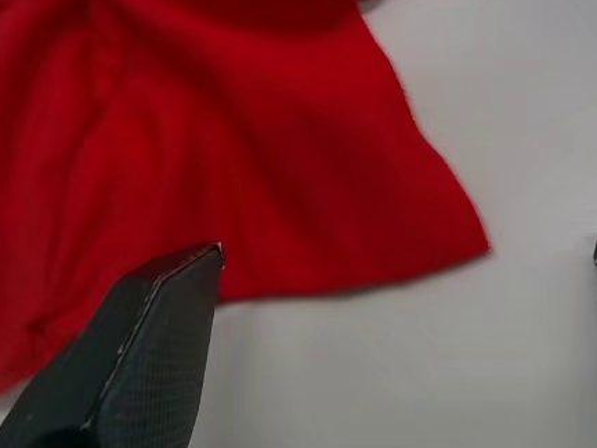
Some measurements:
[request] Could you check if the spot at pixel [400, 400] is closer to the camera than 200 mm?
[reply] yes
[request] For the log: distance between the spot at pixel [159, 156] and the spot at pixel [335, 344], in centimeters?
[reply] 5.9
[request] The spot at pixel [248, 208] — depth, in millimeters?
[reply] 119
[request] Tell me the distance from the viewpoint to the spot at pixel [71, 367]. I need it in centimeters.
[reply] 6.3
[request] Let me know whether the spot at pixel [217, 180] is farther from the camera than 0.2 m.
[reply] no
